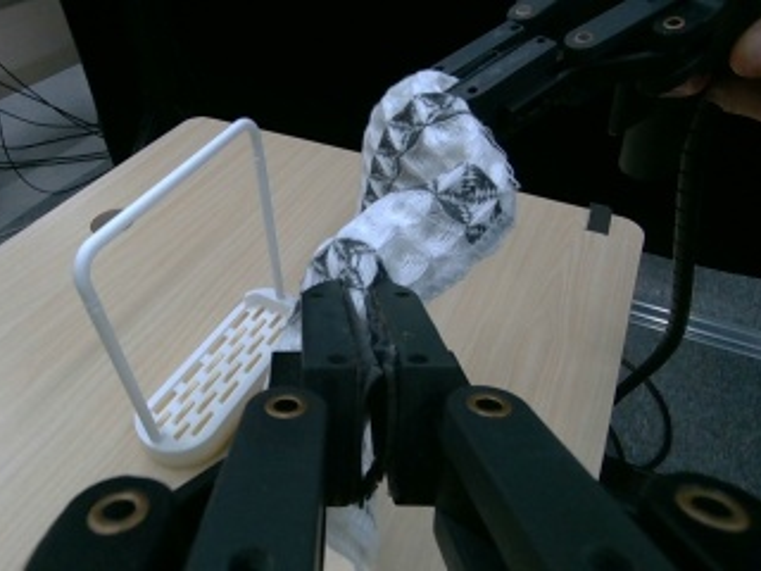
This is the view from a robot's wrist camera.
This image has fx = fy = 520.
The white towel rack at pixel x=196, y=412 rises 0.046 m from the table.
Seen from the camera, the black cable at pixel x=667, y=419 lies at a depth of 1.091 m.
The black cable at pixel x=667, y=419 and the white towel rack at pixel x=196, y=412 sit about 1.115 m from each other.
